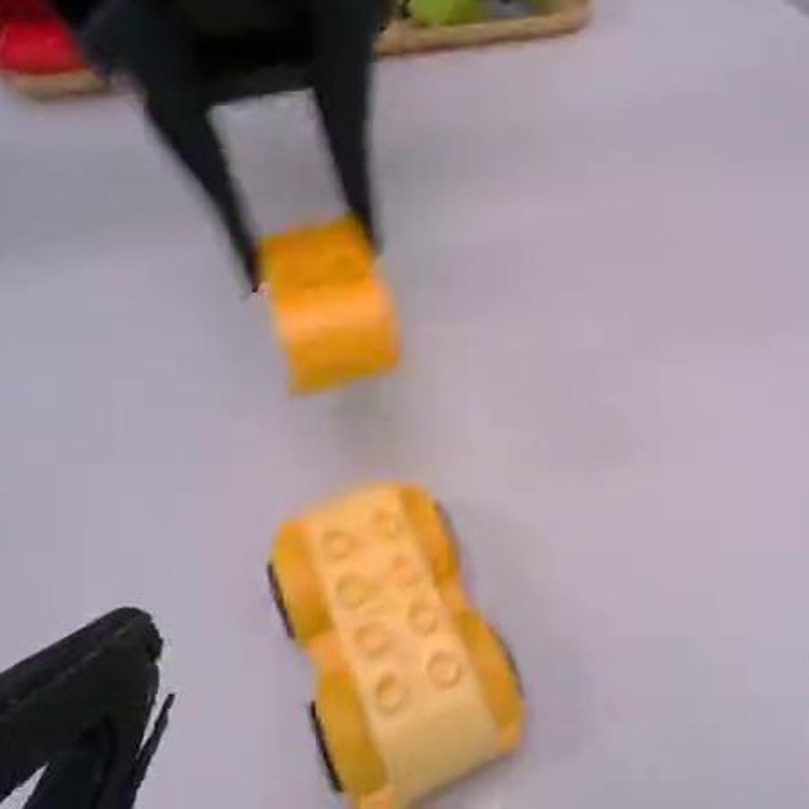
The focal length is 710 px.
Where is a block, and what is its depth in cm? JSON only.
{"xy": [329, 307], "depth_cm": 19.4}
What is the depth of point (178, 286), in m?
0.326
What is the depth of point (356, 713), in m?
0.192
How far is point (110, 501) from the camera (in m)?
0.262
